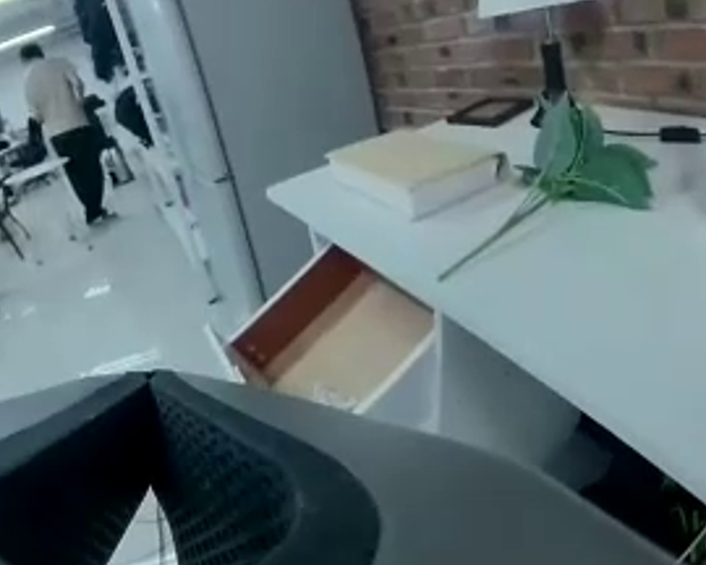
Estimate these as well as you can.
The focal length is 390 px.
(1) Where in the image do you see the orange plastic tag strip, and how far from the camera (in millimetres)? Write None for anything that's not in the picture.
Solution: None
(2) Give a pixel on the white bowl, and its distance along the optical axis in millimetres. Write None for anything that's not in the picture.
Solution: None
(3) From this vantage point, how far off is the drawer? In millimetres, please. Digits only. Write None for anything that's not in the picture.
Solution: 759
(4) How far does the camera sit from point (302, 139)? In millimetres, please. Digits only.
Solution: 1060
